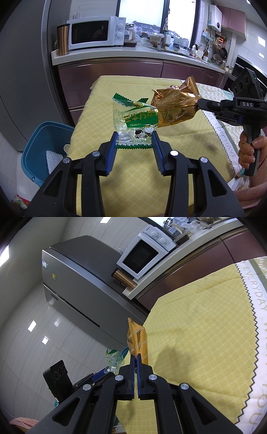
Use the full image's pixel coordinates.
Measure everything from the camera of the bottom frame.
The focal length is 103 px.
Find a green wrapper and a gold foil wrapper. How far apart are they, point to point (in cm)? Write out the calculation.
Green wrapper: pixel (115, 357), depth ≈ 21.8 cm
Gold foil wrapper: pixel (138, 341), depth ≈ 13.1 cm
Gap in the image plane ≈ 6.3 cm
Depth gap = 21.8 − 13.1 = 8.7 cm
Straight-line distance = √(gap in the image plane² + depth gap²) = √(6.3² + 8.7²) = 10.7 cm
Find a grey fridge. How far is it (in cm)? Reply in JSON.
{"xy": [80, 287], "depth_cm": 67.1}
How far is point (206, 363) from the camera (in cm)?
12.2
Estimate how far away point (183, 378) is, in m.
0.141
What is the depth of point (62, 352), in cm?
112.8
